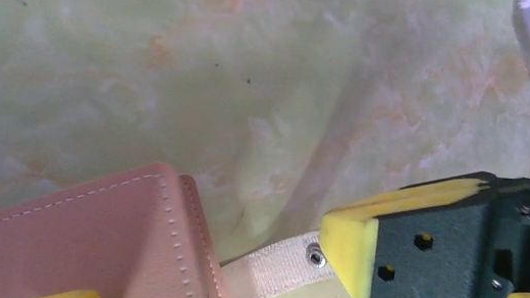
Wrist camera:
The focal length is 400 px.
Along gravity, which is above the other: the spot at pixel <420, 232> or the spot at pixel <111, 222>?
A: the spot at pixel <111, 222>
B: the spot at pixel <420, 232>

B: the spot at pixel <420, 232>

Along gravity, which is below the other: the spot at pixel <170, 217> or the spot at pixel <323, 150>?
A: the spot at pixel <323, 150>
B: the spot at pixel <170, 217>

A: the spot at pixel <323, 150>

